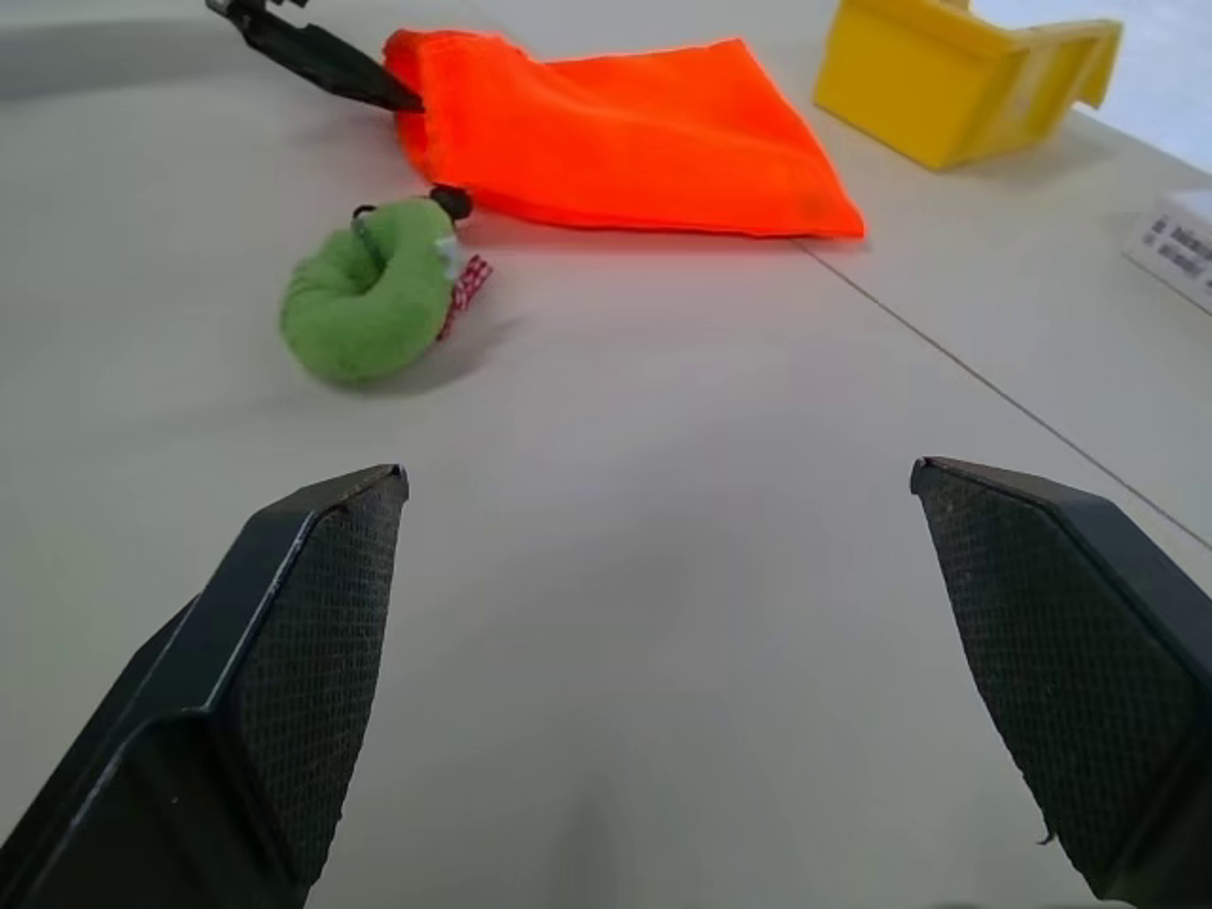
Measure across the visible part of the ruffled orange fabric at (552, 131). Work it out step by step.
Actual span ≈ 19.5 cm
Endpoints: (397, 126), (816, 140)
Span in pixels = √((816 - 397)² + (140 - 126)²) = 419 px
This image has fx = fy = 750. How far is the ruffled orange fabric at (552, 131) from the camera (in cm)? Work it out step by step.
Depth = focal length × actual span / span in pixels = 750 × 19.5 / 419 = 34.9 cm
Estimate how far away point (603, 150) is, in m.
0.307
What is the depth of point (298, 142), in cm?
30.8
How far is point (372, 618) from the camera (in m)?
0.086
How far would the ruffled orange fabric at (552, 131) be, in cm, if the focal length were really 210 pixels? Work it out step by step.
Depth = focal length × actual span / span in pixels = 210 × 19.5 / 419 = 9.8 cm
